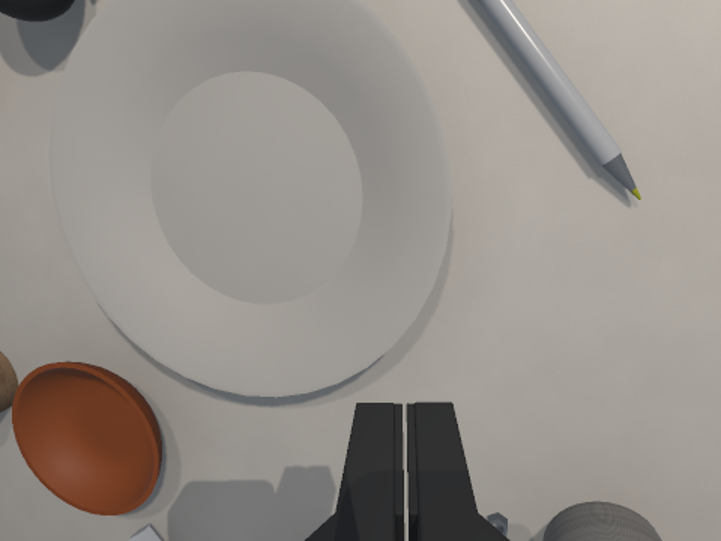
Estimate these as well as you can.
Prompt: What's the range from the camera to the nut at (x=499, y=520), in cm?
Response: 23.4

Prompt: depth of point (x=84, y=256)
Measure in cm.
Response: 24.4

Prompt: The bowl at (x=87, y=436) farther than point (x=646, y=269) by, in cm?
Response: 10.1

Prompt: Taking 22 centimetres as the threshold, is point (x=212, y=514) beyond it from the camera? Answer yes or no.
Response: yes

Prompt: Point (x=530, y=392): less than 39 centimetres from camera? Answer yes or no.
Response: yes

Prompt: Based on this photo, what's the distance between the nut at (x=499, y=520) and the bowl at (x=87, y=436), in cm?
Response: 23.6

